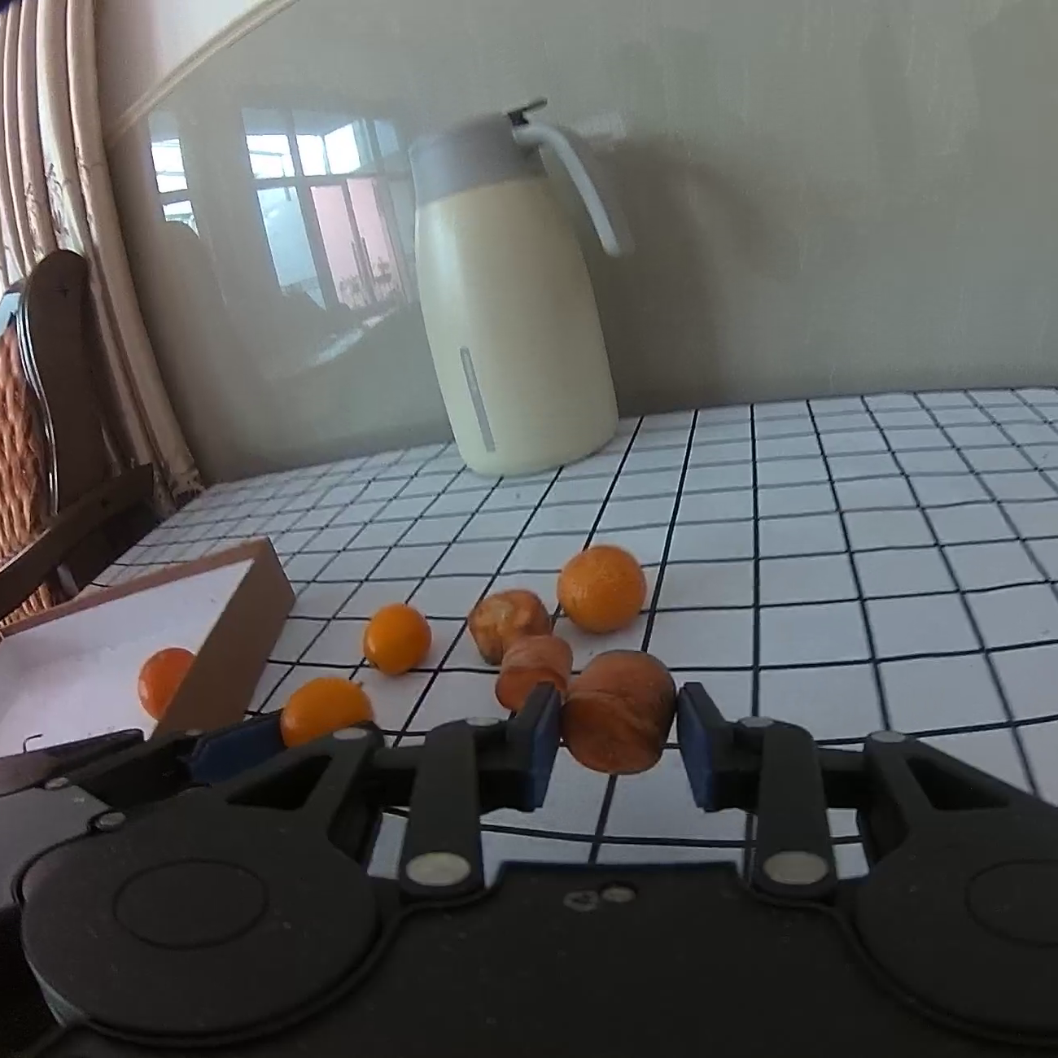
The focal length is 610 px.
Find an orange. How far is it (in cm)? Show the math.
Position in the image: (600, 585)
Edges: (562, 609), (642, 569)
Size in the image = √((642 - 562)² + (609 - 569)²) = 89 px
Physical size ≈ 3.8 cm
Depth = focal length · physical size / size in the image = 610 · 3.8 / 89 = 26.0 cm
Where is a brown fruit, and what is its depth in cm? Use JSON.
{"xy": [618, 710], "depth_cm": 12.0}
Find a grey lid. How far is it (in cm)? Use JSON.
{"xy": [478, 152], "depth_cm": 33.8}
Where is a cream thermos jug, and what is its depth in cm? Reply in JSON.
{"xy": [509, 310], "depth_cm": 38.5}
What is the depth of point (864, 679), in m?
0.21
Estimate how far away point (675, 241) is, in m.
0.46
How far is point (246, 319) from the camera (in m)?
0.57
